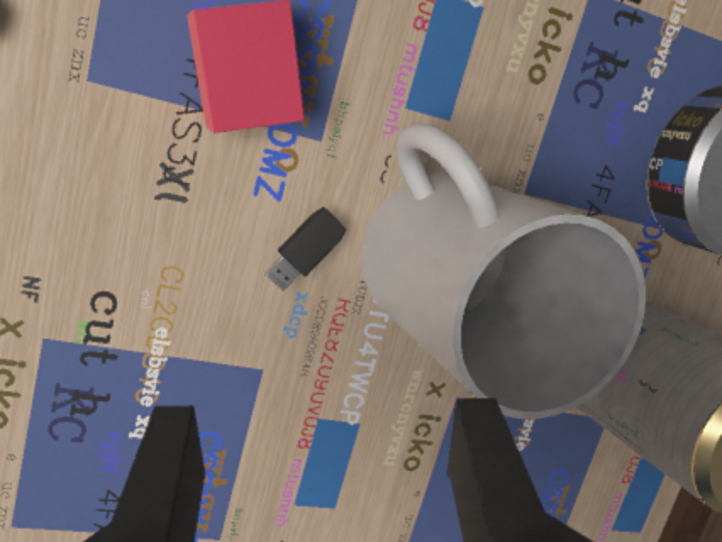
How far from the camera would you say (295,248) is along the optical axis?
32.0cm

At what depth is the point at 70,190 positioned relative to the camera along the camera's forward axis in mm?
292

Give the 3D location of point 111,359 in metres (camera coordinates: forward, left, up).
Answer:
(0.317, 0.116, -0.041)

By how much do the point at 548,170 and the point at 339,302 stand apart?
12.5cm

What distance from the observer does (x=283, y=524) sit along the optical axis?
0.37 metres

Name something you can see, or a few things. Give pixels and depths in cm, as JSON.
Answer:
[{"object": "block", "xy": [246, 65], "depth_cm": 27.3}, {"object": "can", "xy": [714, 415], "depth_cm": 27.7}, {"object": "mug", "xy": [526, 298], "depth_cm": 33.8}, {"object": "plug", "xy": [305, 248], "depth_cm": 32.2}]

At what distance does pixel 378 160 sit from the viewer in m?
0.33

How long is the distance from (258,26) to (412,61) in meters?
0.08

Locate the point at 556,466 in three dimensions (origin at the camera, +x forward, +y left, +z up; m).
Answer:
(0.417, -0.116, -0.116)

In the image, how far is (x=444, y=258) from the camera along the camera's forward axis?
264 millimetres

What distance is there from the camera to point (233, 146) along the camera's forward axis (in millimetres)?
309

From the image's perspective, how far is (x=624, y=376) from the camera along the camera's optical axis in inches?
12.67

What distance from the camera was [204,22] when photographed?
0.866 ft
